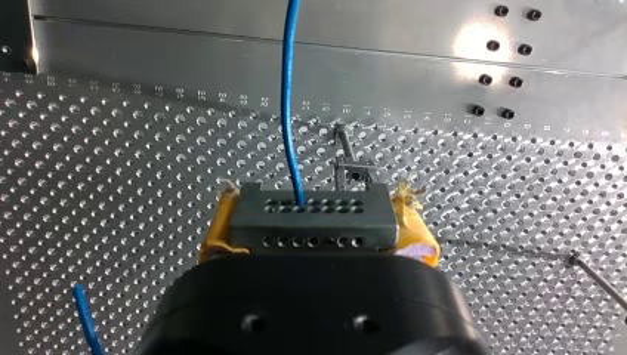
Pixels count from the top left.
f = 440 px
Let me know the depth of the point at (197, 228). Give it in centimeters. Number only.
47.6
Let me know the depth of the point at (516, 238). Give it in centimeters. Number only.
48.8
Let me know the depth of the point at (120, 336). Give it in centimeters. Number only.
52.7
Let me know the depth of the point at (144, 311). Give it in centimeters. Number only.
51.4
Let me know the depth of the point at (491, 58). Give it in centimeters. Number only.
41.5
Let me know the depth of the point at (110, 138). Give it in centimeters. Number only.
43.8
